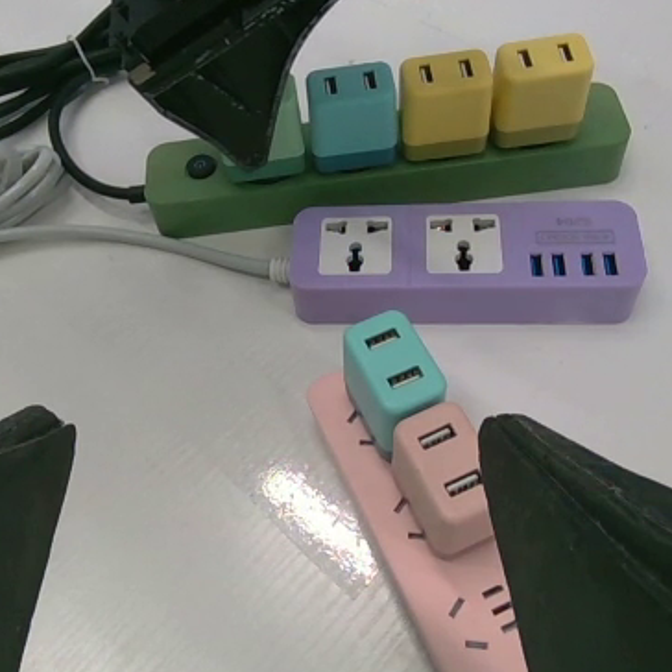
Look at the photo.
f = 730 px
Which way should the pink strip at pixel (477,621) slide to get closer to the centre of the photo, right or left?
=> left
Which half of the photo should I crop off to keep the pink strip at pixel (477,621), right or left?
=> left
